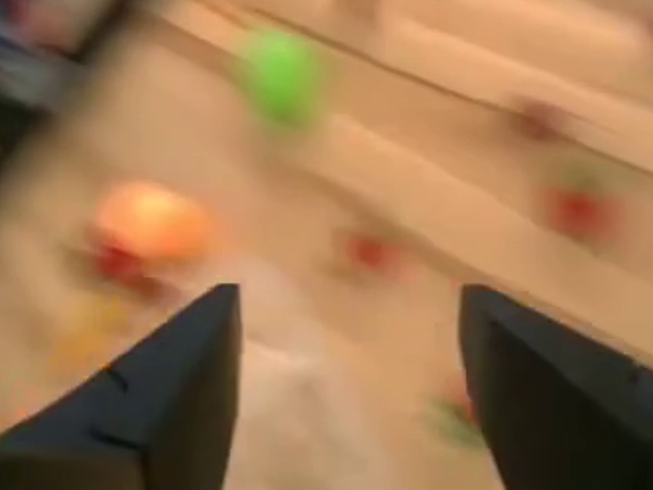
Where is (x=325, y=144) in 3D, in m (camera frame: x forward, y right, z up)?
(0.462, -0.001, 0.073)

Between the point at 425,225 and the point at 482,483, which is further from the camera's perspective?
the point at 425,225

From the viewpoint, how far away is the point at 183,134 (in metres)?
0.533

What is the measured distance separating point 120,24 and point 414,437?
499 millimetres

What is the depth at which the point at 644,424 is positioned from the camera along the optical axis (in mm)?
65

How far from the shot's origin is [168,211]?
0.477 meters

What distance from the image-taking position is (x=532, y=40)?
1.369ft

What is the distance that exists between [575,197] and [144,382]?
0.342m

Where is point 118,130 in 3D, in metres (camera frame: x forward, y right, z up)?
(0.575, -0.190, 0.105)

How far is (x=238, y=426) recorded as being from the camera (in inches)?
16.20

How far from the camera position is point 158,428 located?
0.200 ft

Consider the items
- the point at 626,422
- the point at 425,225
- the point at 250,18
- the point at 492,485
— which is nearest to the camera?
the point at 626,422

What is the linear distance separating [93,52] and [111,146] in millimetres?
129

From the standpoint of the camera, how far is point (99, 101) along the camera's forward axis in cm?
60.6

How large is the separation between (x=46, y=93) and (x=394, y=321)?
1.447ft

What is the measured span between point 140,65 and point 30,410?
0.318 m

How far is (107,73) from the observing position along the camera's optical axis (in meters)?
0.616

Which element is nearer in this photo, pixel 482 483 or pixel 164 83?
pixel 482 483

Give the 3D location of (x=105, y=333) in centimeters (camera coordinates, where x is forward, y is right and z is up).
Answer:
(49.1, -17.0, -6.7)

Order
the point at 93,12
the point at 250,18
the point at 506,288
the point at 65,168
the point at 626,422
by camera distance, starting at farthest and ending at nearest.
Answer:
1. the point at 93,12
2. the point at 65,168
3. the point at 250,18
4. the point at 506,288
5. the point at 626,422

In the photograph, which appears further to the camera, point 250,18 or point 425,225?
point 250,18

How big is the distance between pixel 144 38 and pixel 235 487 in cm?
42.6

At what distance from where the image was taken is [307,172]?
0.460 metres
